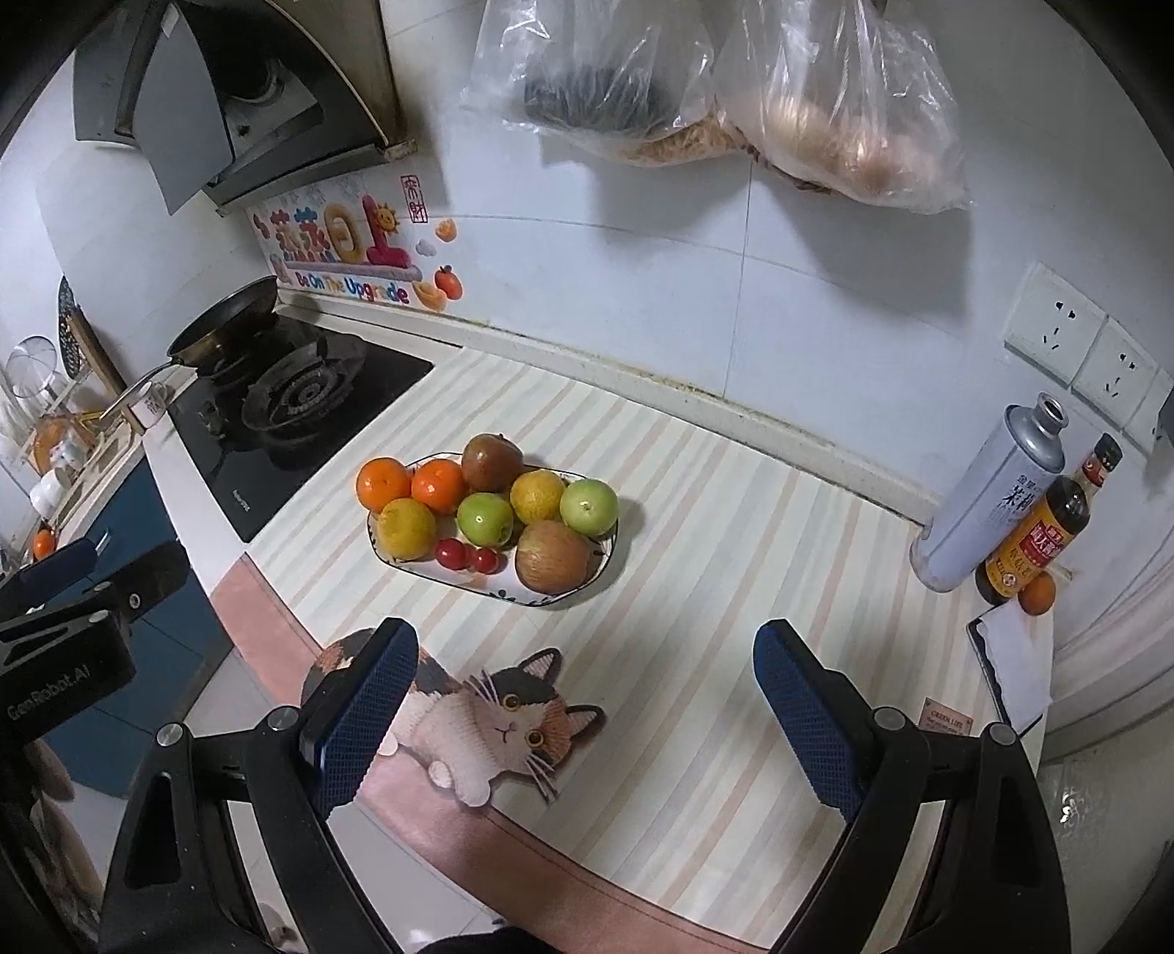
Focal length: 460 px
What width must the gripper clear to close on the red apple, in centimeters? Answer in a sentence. The estimated width of the red apple is 7.0 cm.
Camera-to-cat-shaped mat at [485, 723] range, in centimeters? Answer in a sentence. The cat-shaped mat is at a depth of 36.3 cm.
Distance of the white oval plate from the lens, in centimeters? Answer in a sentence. From the lens, the white oval plate is about 42.5 cm away.
